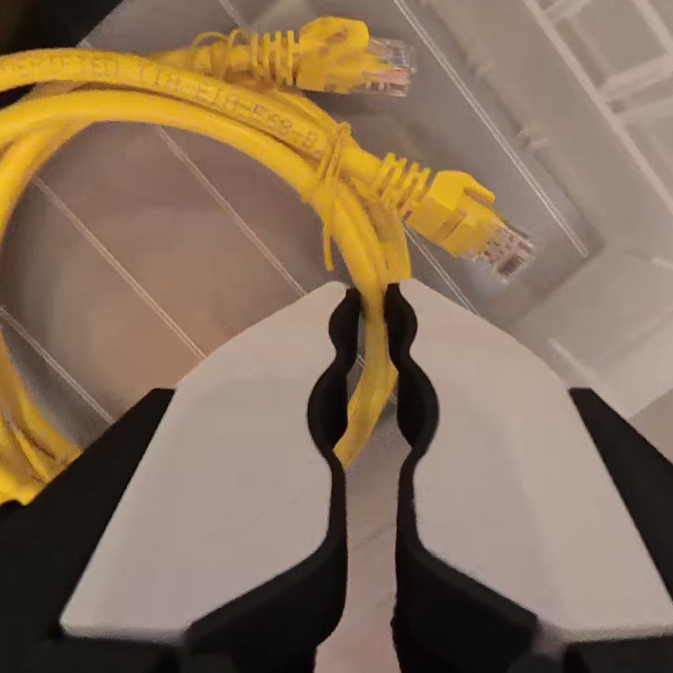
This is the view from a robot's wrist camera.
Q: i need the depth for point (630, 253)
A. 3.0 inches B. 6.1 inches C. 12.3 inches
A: B.
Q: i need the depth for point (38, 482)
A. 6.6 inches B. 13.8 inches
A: A.
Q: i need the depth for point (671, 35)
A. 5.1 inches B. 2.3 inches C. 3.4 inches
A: C.
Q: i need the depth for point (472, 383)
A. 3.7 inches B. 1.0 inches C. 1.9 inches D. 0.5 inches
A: A.
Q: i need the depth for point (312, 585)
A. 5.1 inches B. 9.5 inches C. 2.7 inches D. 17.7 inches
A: C.
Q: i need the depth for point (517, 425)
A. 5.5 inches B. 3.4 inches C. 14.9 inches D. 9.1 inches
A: B.
